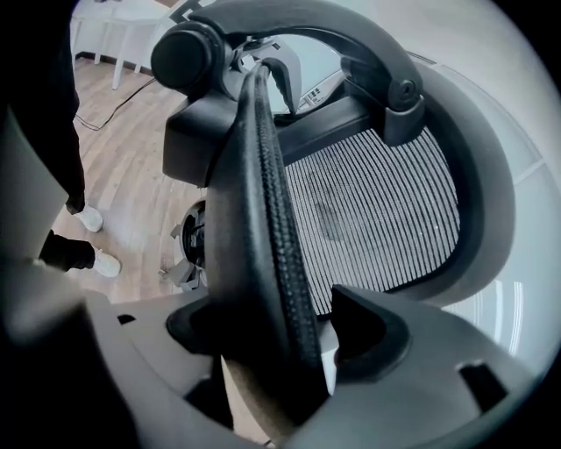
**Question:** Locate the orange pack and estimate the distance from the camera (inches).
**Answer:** not in view

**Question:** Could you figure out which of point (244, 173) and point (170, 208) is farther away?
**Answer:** point (170, 208)

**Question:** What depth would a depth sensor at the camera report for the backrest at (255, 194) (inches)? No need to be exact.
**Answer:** 3 inches

